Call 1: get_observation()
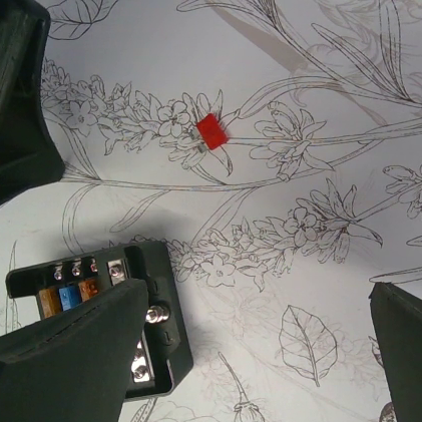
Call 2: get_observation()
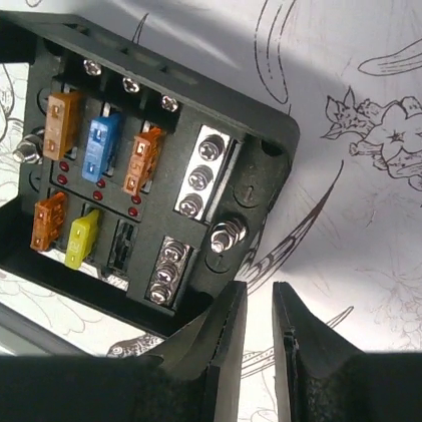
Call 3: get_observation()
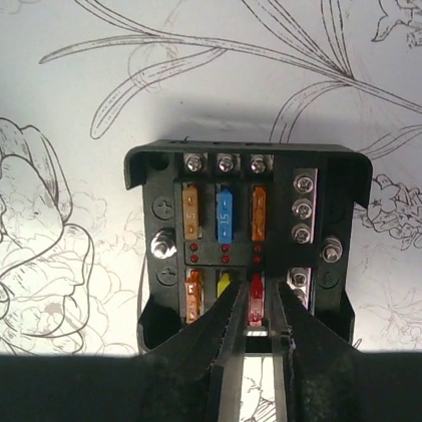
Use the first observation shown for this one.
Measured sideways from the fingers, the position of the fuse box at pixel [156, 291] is 6 cm to the left.
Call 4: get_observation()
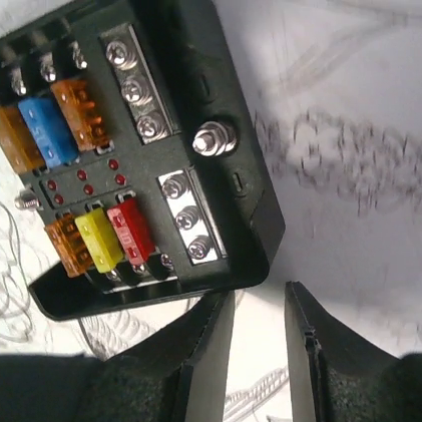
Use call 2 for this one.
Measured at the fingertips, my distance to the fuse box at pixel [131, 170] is 6 cm.
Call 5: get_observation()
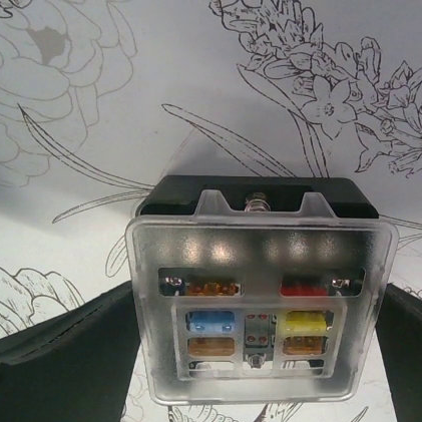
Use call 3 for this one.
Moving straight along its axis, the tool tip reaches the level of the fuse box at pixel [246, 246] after 2 cm.
